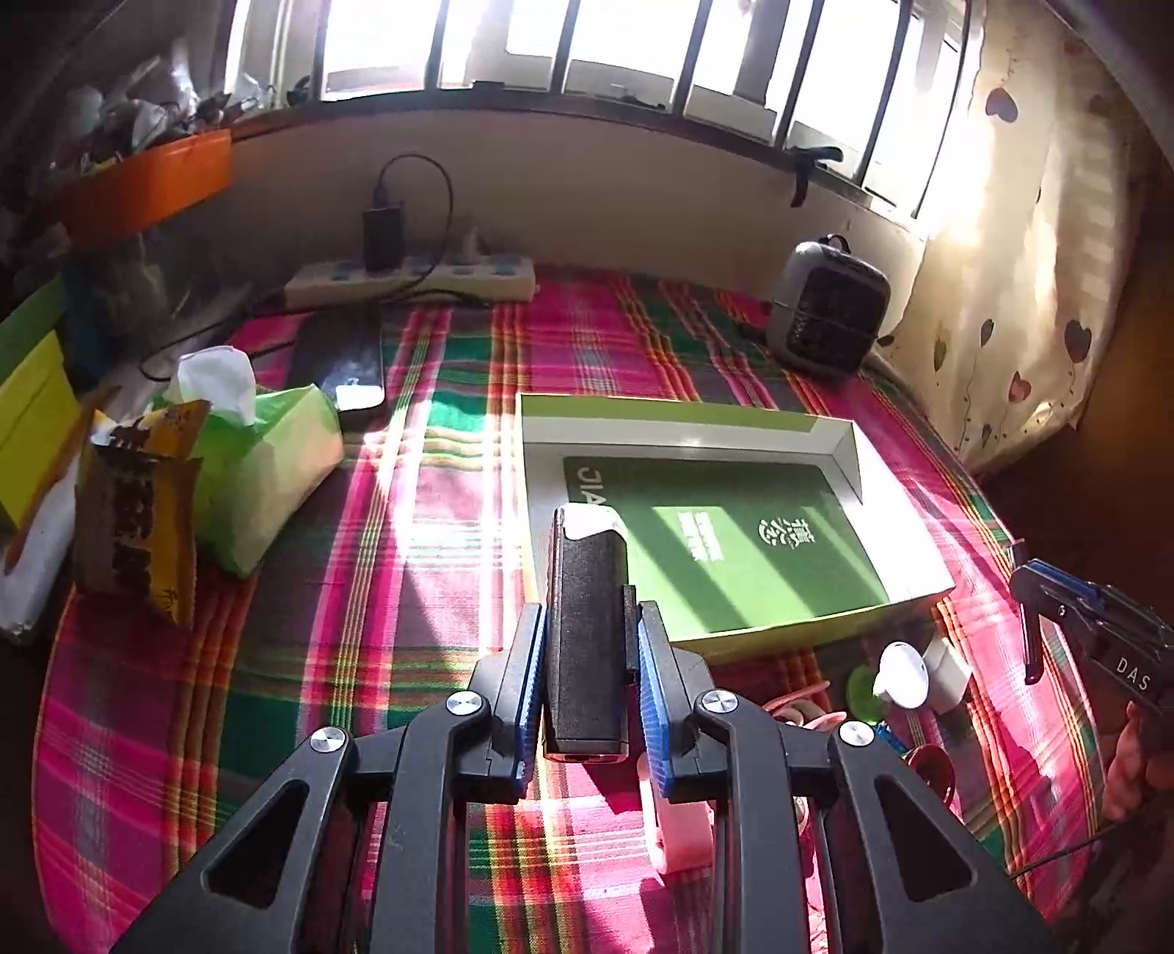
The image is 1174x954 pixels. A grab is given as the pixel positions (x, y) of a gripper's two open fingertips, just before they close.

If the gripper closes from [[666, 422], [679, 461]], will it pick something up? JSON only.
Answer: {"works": false, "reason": "off_balance"}

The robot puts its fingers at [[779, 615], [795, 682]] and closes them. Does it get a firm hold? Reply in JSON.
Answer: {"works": true}

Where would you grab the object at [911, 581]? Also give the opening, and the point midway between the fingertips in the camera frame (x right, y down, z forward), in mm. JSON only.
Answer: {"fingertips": [[797, 617], [812, 672]], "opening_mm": 30, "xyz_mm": [105, 69, 190]}

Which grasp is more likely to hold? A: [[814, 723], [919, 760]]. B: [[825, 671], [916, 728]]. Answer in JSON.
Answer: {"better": "B", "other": "slips"}

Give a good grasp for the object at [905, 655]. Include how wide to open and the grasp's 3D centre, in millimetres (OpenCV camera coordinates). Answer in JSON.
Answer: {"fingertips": [[821, 671], [922, 714]], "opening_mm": 73, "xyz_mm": [145, 97, 175]}

